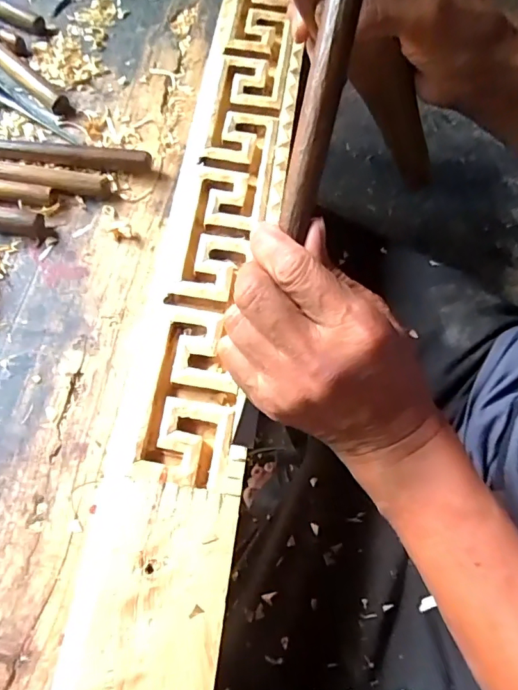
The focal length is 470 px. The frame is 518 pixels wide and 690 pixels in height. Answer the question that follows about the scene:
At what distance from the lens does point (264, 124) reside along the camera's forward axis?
386mm

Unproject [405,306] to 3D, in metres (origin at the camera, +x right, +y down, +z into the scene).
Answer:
(0.139, -0.037, 0.470)

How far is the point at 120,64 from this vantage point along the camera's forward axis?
0.437 m

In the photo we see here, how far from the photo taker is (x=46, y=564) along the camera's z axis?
0.908ft

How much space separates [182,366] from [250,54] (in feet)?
0.964

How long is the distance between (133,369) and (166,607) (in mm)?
145

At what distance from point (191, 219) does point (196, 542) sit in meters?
0.222

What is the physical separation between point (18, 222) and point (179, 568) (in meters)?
0.273

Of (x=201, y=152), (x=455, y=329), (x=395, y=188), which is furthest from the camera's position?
(x=395, y=188)

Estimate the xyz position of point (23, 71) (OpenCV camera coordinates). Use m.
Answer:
(-0.212, -0.246, 0.404)

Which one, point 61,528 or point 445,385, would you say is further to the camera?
point 445,385

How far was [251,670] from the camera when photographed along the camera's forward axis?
358mm

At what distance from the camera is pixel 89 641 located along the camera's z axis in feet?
0.787

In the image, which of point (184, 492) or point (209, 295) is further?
point (209, 295)

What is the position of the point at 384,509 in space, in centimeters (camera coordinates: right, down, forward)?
(7.1, 9.5, 28.2)

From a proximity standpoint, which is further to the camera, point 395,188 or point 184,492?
point 395,188

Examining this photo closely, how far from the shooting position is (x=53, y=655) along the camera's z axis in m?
0.260

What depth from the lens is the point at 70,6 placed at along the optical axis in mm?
461

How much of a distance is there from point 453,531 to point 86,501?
21.4cm

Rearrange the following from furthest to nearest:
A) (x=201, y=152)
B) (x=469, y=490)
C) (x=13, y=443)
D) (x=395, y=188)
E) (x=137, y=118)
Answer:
(x=395, y=188) > (x=137, y=118) > (x=201, y=152) > (x=13, y=443) > (x=469, y=490)

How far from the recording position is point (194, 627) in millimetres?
249

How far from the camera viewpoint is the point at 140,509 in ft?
0.872

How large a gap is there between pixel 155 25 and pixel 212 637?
52.0 cm
